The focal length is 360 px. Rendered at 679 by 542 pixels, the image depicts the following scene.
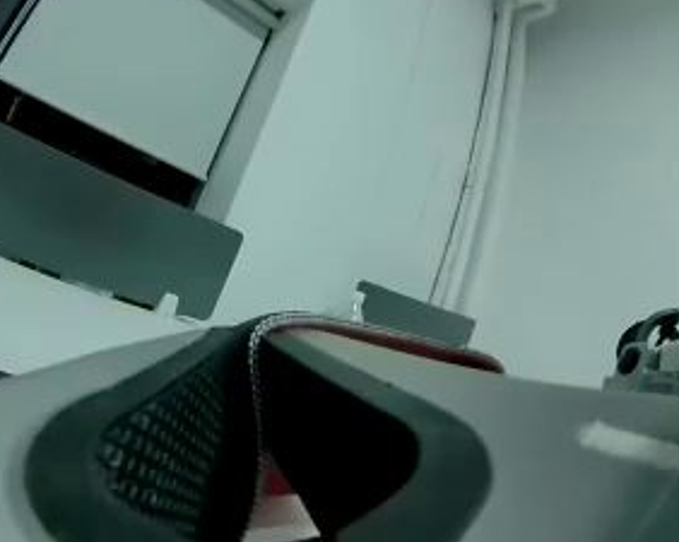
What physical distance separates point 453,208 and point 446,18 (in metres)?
0.842

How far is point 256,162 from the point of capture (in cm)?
89.9

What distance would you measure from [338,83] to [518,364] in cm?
139.2

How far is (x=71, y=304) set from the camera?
1.791ft

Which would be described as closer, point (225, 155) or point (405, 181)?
point (225, 155)

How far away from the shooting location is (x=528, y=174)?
1756mm

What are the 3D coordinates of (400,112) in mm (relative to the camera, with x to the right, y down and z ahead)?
(243, -557, 1256)

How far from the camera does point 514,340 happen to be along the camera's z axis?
1675mm

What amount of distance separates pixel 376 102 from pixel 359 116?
0.335 feet

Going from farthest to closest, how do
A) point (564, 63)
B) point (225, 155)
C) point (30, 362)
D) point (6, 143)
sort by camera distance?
point (564, 63) → point (225, 155) → point (6, 143) → point (30, 362)

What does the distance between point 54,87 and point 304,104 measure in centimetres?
70.2

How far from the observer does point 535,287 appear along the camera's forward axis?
1663mm

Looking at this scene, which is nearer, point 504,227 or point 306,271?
point 306,271

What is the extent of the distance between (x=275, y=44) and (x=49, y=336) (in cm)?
101.7

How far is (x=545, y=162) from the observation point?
1.713m

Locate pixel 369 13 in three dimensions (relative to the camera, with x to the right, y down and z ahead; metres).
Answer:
(0.149, -0.858, 1.060)

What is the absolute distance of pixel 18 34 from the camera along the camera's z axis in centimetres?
53.4

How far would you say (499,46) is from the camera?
165.7 cm

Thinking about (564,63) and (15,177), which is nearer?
(15,177)

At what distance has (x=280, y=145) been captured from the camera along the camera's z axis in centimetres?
93.6

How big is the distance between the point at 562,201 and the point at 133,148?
1789mm

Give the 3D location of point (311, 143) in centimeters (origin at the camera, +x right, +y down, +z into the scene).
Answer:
(-7.0, -36.3, 100.9)

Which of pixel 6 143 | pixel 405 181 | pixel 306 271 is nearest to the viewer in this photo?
pixel 6 143
